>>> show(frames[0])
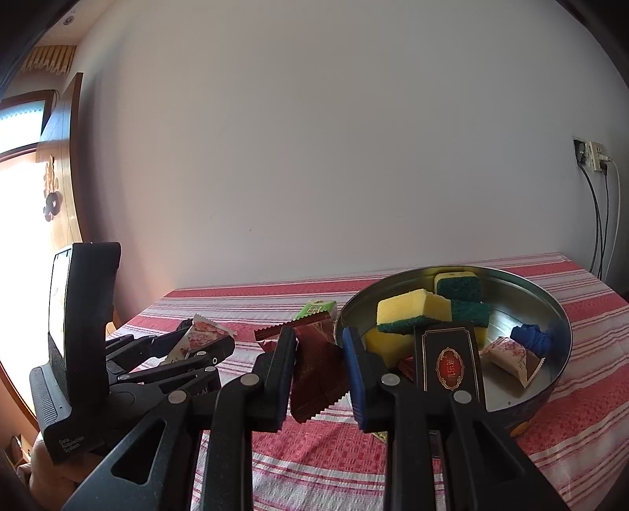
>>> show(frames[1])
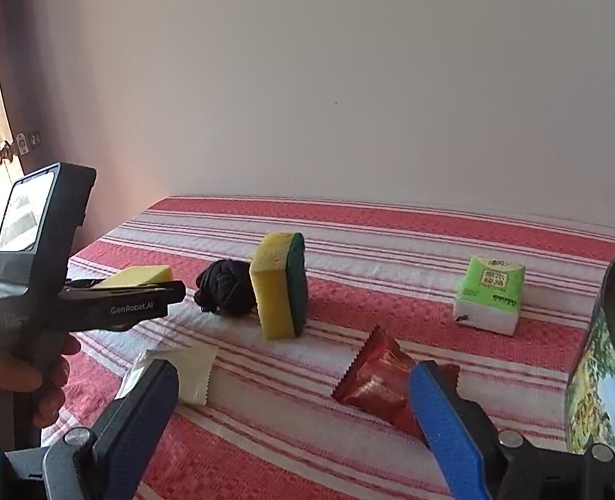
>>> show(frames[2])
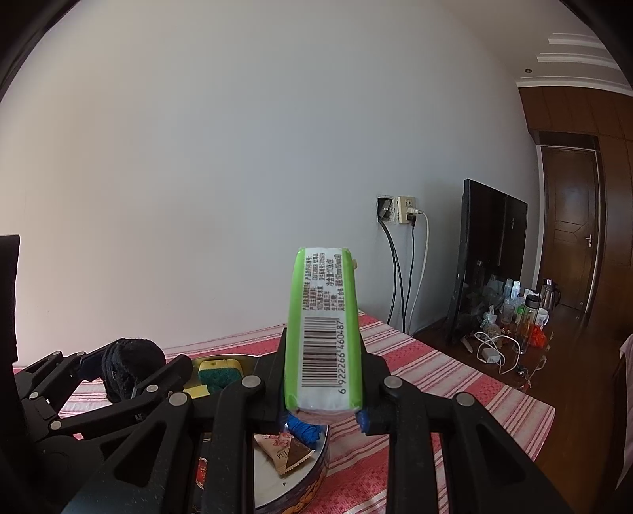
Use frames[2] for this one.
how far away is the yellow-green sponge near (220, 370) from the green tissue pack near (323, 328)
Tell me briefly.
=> Straight line: 11.4 inches.
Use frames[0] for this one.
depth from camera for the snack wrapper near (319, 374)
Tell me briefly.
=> It's roughly 4.2 inches from the lens.
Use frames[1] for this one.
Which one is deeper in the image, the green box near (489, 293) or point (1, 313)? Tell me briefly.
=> I think the green box near (489, 293).
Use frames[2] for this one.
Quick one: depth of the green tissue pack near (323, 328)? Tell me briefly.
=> Approximately 3.3 inches.
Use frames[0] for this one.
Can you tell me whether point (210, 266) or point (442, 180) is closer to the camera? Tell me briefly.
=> The nearer one is point (442, 180).
